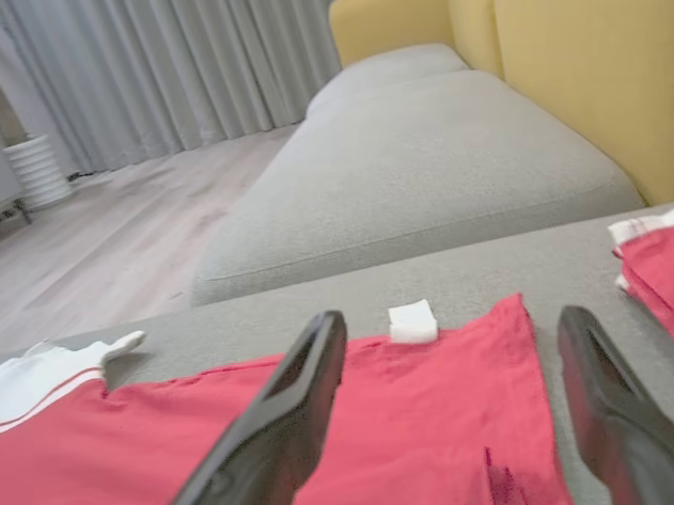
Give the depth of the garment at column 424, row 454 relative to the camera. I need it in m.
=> 0.193 meters
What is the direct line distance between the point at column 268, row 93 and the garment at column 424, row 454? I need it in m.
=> 3.751 meters
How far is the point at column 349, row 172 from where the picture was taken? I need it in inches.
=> 29.1 inches
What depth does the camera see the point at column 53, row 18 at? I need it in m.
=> 3.697 meters
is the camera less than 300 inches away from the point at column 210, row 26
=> Yes
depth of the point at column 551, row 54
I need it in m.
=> 0.920 meters
